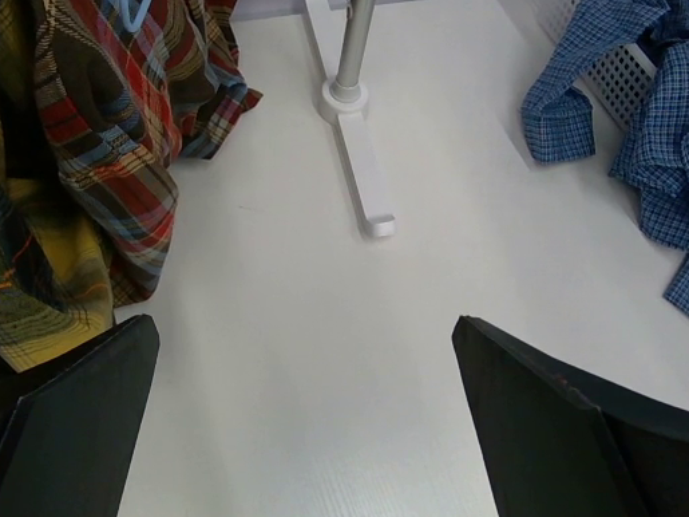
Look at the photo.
The camera is separated from the spot at (26,402) by 8.1 centimetres.
Relative to the camera, the spot at (565,421) sits at a depth of 9.1 centimetres.
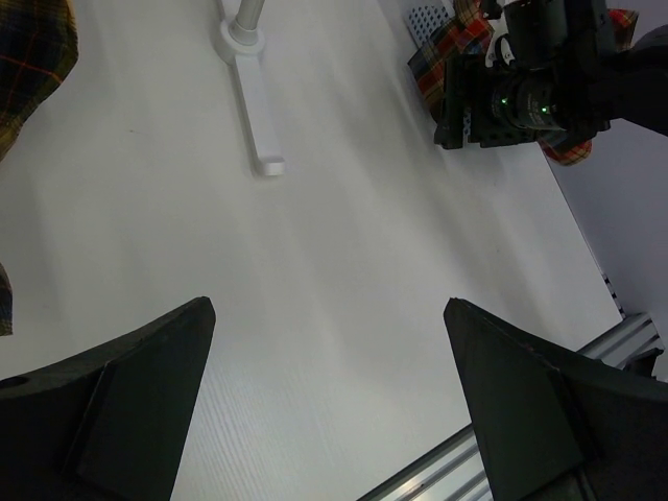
The camera is separated from the spot at (135,444) by 9.1 centimetres.
Relative to the camera, the spot at (432,472) sits at a depth of 45.3 centimetres.
